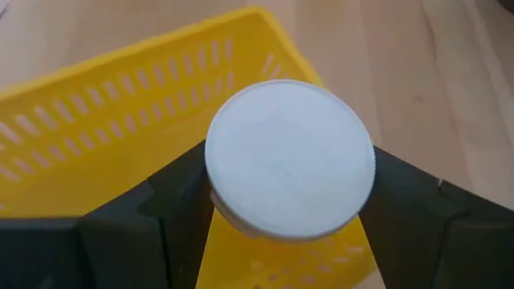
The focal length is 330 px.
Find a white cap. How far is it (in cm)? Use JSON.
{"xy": [289, 155], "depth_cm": 8.9}
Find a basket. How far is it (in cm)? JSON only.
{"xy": [52, 145], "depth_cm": 14.0}
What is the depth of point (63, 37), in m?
0.20
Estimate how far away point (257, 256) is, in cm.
15.1
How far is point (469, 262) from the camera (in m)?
0.06
